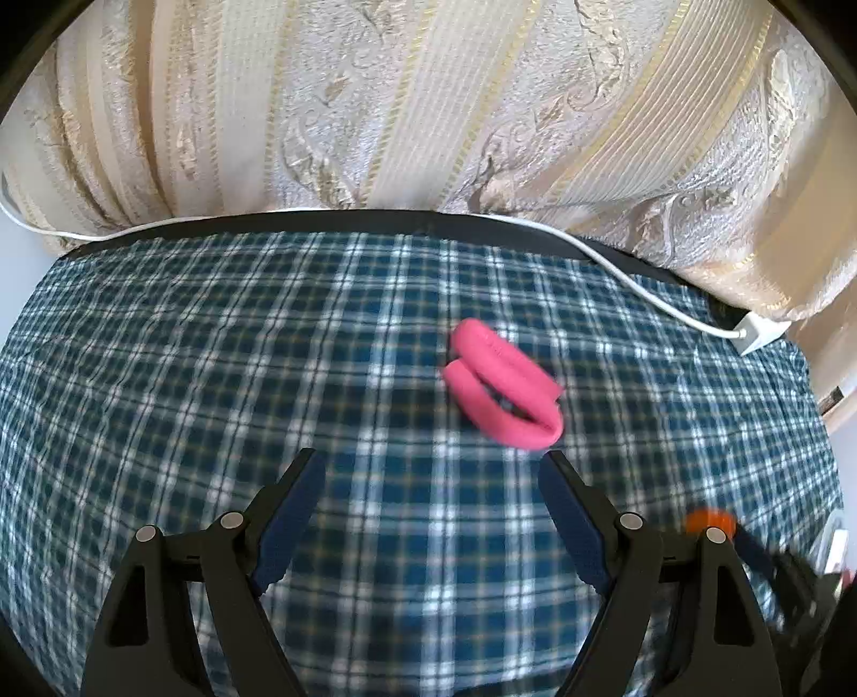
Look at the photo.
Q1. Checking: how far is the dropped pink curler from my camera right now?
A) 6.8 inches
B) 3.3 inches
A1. A) 6.8 inches

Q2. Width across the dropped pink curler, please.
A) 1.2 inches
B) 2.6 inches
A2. B) 2.6 inches

